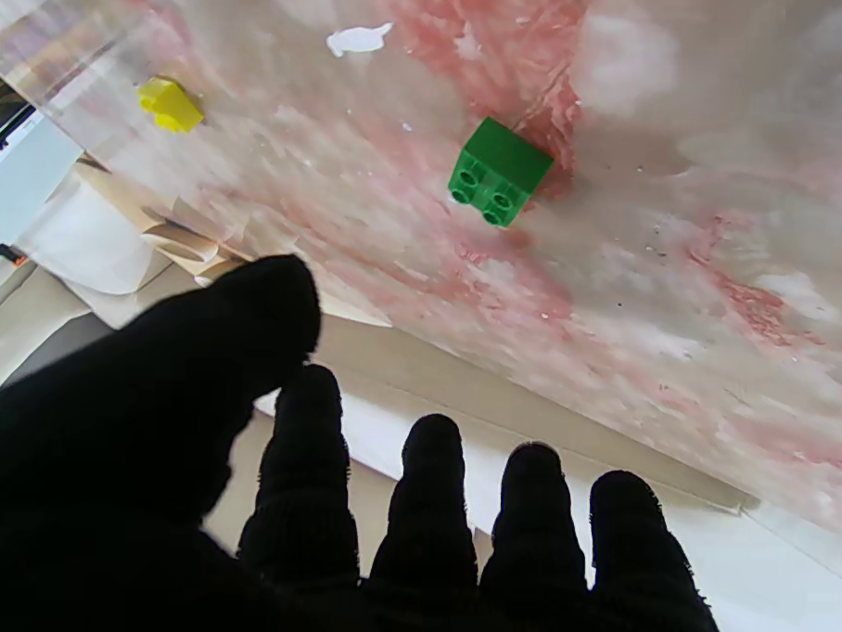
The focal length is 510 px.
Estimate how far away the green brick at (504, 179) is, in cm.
19.0
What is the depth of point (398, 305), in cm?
45.9
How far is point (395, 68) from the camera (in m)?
0.199
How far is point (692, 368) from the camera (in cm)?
26.0
